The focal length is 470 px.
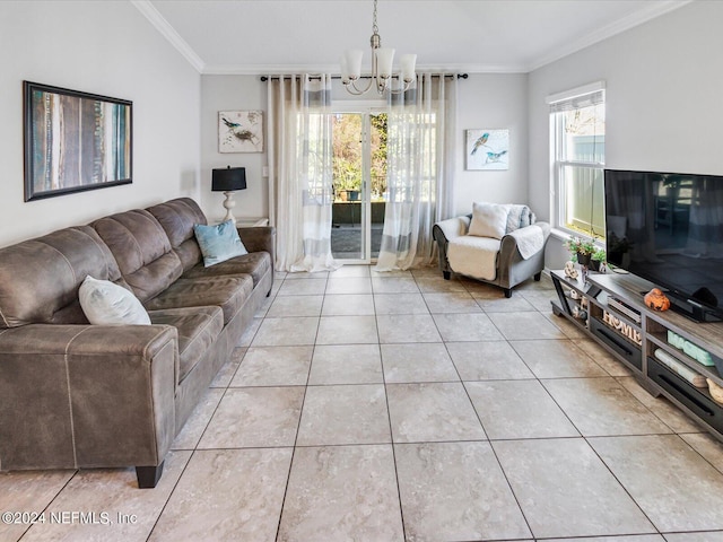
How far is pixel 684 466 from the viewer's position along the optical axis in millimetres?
2084

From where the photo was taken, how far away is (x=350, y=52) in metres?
3.17

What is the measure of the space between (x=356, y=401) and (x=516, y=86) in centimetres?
486

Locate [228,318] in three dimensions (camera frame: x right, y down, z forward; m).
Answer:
(-0.86, 0.31, 3.09)

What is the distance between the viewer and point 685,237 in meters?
2.72

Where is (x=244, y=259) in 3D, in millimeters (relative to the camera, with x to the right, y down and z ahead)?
(-1054, -107, 4277)

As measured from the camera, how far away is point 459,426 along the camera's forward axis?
2445mm

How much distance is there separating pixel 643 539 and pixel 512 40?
179 inches

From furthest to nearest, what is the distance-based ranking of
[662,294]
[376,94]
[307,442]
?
1. [376,94]
2. [662,294]
3. [307,442]

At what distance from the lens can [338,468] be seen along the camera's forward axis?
211 cm

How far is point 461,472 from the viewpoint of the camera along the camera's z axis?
2.07 meters

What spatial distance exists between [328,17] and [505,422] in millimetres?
3563

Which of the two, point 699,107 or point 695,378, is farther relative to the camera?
point 699,107

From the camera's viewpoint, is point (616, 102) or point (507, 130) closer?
point (616, 102)

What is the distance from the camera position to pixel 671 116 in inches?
134

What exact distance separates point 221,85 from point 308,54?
4.13 ft

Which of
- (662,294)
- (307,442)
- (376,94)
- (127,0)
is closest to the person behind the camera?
(307,442)

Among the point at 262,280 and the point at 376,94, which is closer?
the point at 262,280

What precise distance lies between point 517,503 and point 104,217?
3.14m

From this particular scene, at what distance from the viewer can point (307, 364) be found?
3.23m

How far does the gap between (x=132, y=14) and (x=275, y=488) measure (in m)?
3.76

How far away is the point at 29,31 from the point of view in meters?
2.60

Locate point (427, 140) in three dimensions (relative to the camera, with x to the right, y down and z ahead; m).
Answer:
(0.82, -1.62, 5.89)
